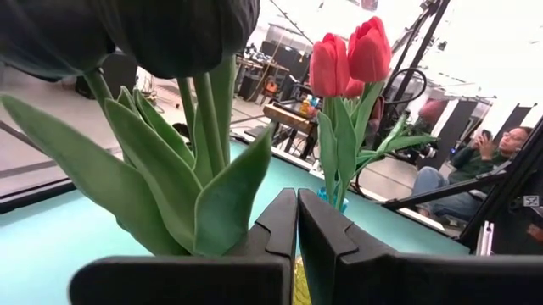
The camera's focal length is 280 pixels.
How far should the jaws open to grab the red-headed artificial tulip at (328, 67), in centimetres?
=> 2.8
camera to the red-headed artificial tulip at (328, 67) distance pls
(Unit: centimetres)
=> 20.6
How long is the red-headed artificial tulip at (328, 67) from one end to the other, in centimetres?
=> 4.8
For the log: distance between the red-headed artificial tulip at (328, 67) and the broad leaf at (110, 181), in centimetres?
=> 16.7
